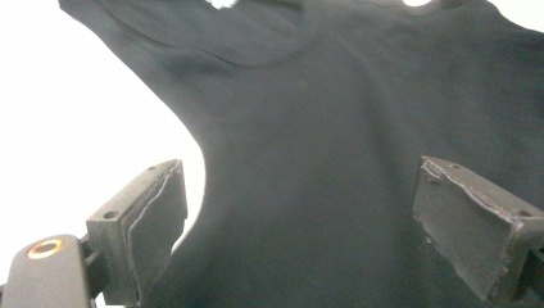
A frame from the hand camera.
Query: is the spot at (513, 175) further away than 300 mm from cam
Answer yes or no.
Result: No.
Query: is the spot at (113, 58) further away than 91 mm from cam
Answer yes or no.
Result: Yes.
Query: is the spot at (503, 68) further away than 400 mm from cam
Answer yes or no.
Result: No.
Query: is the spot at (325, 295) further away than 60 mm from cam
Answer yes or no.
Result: Yes.
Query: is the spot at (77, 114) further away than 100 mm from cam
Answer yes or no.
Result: Yes.
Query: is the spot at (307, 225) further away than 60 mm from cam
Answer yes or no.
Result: Yes.
